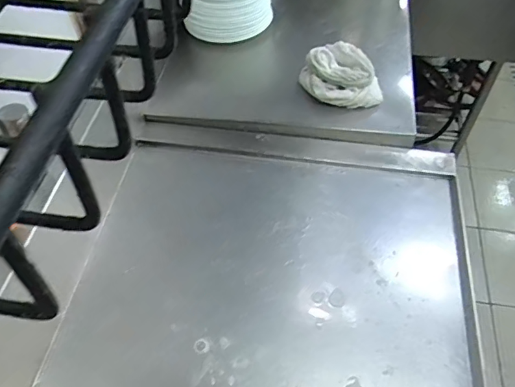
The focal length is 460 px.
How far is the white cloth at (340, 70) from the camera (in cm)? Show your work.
Edge pixels: (298, 78), (377, 78)
Real size ≈ 14.3 cm
Apparent size = 377 − 298 = 79 px
Depth = focal length × real size / apparent size = 460 × 14.3 / 79 = 83.3 cm
